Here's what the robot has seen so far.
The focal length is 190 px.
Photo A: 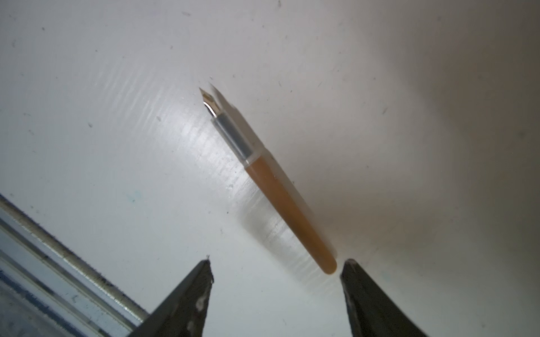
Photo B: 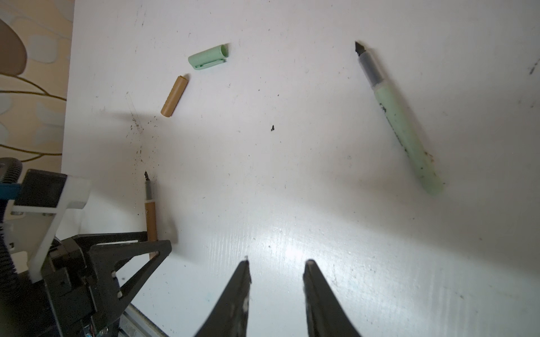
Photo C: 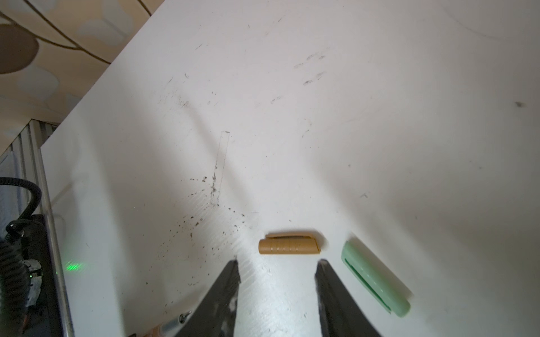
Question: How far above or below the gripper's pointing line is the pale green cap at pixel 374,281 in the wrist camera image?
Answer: down: 0.057 m

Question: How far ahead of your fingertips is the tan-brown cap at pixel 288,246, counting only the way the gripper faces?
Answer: 0.062 m

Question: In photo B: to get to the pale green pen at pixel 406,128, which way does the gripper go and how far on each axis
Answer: right: 0.094 m / up: 0.048 m / forward: 0.069 m

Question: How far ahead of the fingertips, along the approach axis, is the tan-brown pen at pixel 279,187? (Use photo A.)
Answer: 0.030 m

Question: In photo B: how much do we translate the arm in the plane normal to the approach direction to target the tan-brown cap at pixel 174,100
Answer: left: 0.136 m / up: 0.044 m

